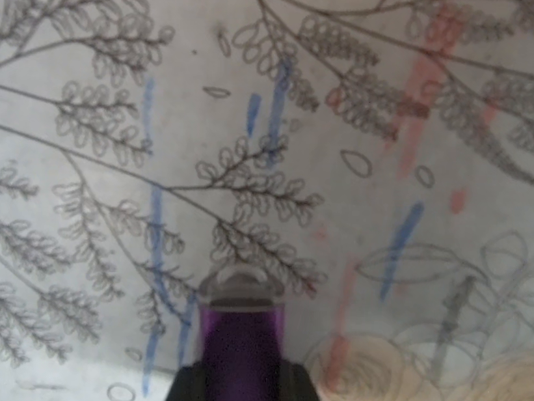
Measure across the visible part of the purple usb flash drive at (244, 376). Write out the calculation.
Actual size ≈ 1.5 cm
Edge pixels: (205, 376), (277, 376)
Size in pixels = 277 − 205 = 72 px
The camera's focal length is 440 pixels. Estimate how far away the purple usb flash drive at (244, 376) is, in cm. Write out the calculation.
Distance from the camera = focal length × actual size / size in pixels = 440 × 1.5 / 72 = 9.2 cm
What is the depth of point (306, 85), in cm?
8.0
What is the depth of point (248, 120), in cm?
8.2
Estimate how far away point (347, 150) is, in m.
0.083
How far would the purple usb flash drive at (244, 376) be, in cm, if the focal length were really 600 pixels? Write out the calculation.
Distance from the camera = focal length × actual size / size in pixels = 600 × 1.5 / 72 = 12.5 cm
